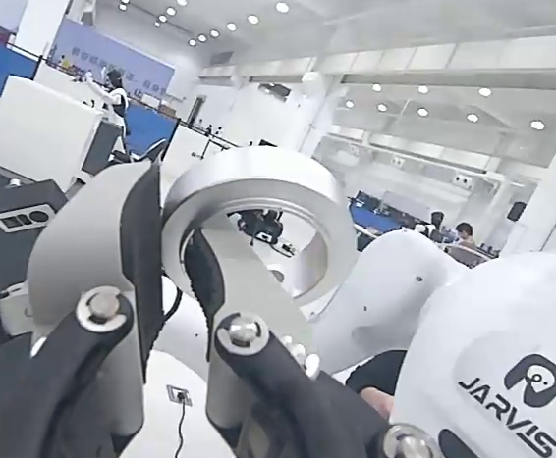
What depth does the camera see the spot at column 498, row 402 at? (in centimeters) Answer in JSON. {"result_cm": 33.5}
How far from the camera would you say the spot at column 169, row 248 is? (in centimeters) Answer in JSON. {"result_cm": 12.3}
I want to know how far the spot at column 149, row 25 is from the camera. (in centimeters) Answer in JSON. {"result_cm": 733.7}
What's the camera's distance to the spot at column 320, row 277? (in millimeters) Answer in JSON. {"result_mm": 136}
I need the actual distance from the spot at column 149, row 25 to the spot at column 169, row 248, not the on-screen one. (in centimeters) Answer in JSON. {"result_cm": 821.3}
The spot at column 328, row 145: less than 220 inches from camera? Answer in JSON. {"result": false}
